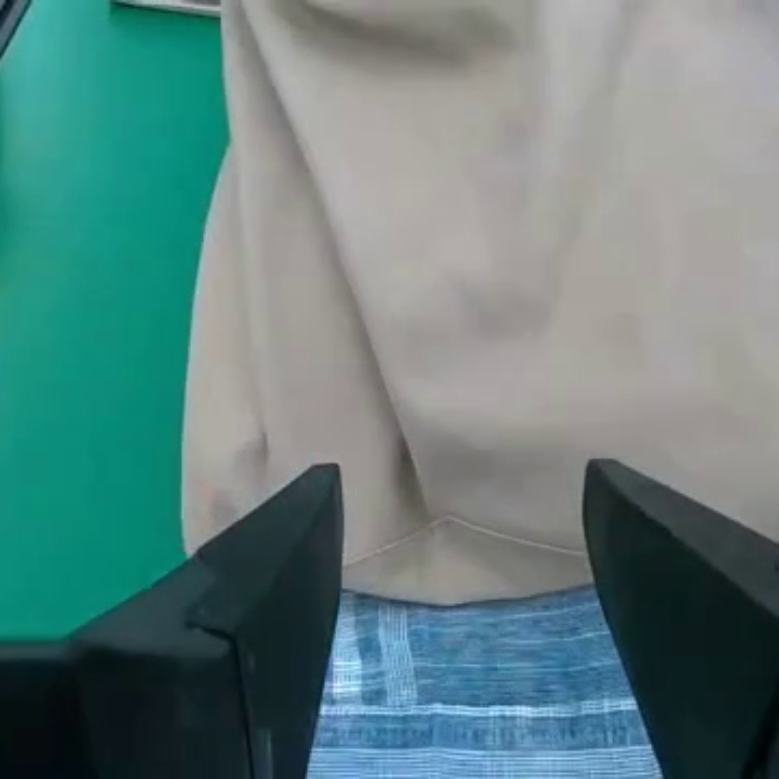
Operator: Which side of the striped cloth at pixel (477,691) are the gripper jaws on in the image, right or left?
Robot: Left.
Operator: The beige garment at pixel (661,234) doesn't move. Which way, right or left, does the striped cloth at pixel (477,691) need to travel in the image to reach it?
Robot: Right.
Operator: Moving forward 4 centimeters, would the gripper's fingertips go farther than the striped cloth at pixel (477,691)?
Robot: No.
